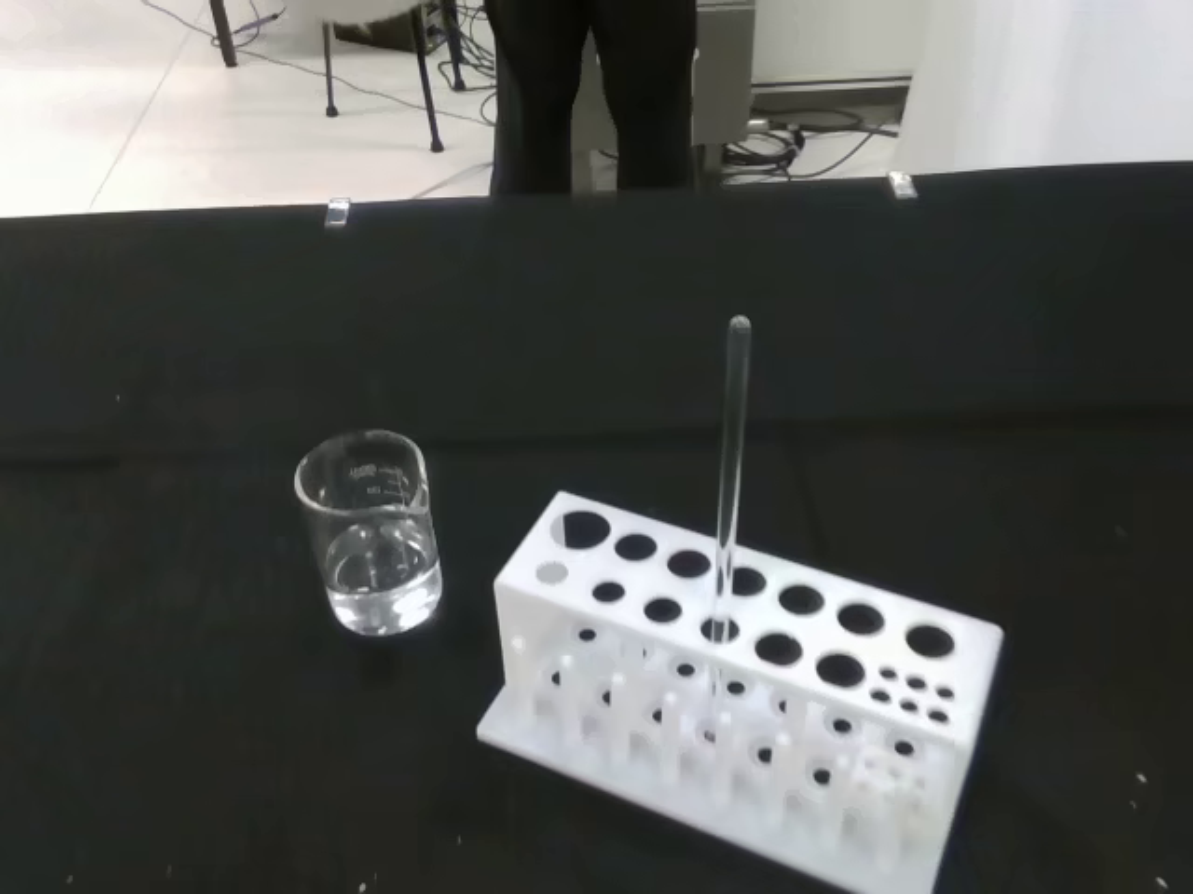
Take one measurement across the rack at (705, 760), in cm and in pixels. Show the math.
Physical size ~ 22.8 cm
Edge pixels: (499, 627), (966, 770)
Apparent size = sqrt((966 - 499)**2 + (770 - 627)**2) = 488 px
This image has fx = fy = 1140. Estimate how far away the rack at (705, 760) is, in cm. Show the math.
Distance = focal length * physical size / apparent size = 1140 * 22.8 / 488 = 53.3 cm
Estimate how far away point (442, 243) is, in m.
0.97
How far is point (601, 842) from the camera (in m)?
0.54
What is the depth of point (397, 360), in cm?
84.0
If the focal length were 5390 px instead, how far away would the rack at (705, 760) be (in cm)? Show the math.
Distance = focal length * physical size / apparent size = 5390 * 22.8 / 488 = 251.8 cm
